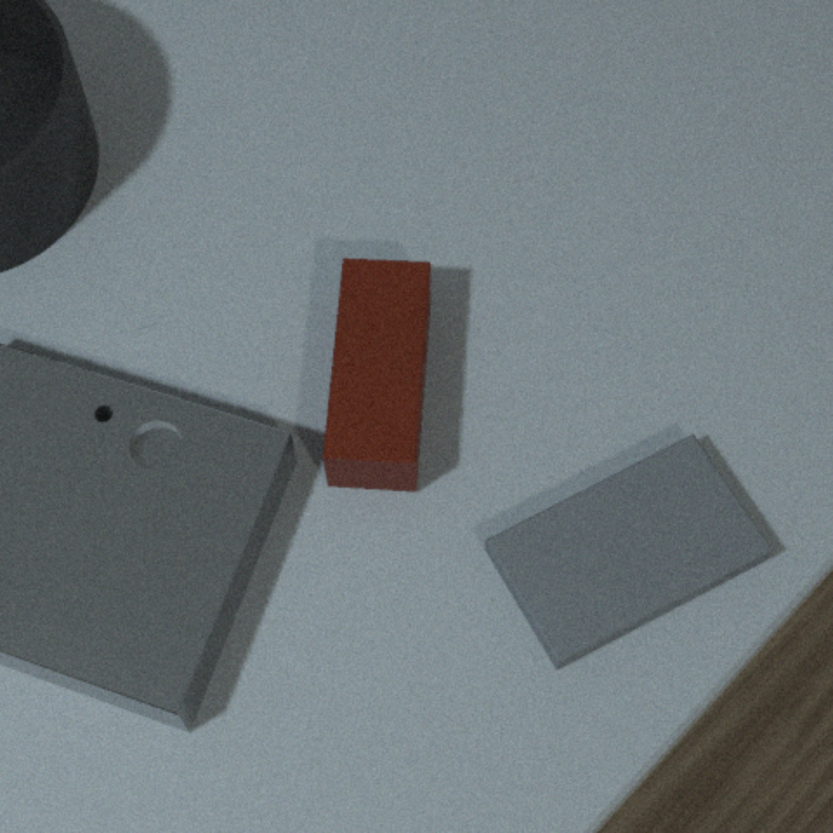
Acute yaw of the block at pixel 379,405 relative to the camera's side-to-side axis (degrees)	86
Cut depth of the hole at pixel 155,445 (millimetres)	6
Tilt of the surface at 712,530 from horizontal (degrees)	0
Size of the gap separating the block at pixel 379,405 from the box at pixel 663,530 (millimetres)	32
